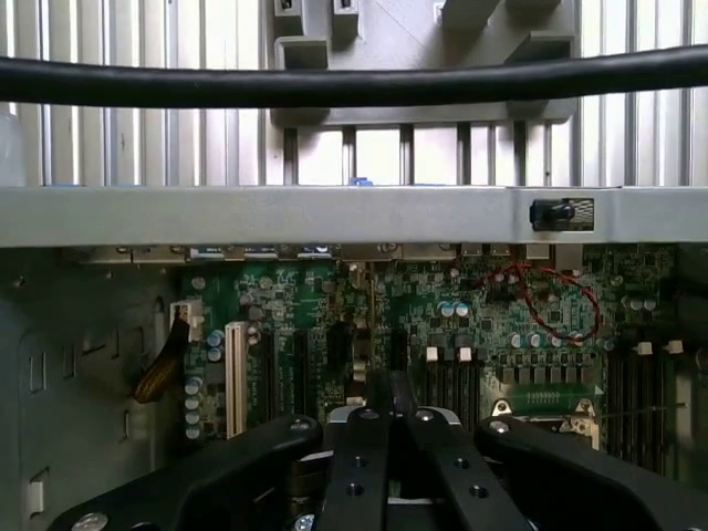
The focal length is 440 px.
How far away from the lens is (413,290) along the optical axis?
0.279m

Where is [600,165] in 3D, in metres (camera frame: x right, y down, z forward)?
(0.174, -0.074, 0.304)

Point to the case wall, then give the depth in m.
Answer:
[331, 212], 0.124 m

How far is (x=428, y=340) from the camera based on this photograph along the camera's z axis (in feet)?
0.916

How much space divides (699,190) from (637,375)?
192 mm

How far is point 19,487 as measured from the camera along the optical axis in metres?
0.144

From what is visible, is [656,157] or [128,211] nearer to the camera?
[128,211]

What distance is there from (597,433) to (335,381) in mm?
177

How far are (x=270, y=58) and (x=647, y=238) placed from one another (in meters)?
0.252

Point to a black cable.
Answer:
(354,80)

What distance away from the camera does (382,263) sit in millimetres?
278

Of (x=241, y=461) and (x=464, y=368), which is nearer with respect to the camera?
(x=241, y=461)

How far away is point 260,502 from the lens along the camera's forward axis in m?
0.098

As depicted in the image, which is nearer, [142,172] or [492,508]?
[492,508]

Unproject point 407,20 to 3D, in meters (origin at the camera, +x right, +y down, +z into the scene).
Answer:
(0.036, -0.167, 0.288)

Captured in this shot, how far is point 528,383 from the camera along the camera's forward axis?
0.918ft

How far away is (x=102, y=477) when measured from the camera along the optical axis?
0.194 metres

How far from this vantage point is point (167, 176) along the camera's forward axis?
0.942 feet
